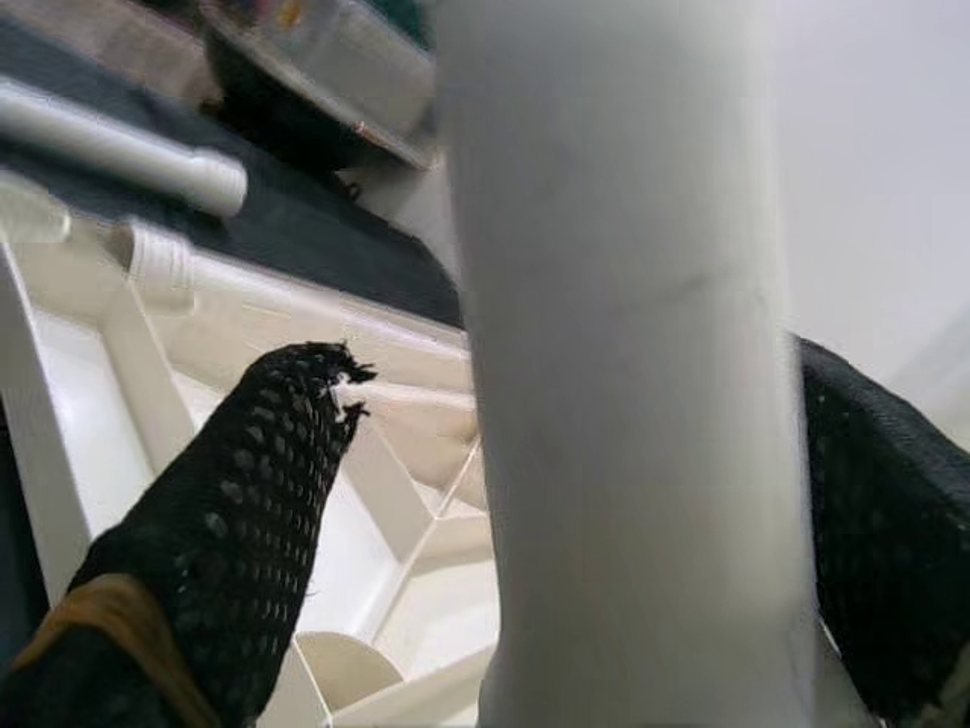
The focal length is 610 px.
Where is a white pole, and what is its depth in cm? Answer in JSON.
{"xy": [41, 120], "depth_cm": 41.1}
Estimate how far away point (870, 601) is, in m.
0.062
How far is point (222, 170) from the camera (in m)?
0.509
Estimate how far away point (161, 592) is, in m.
0.054
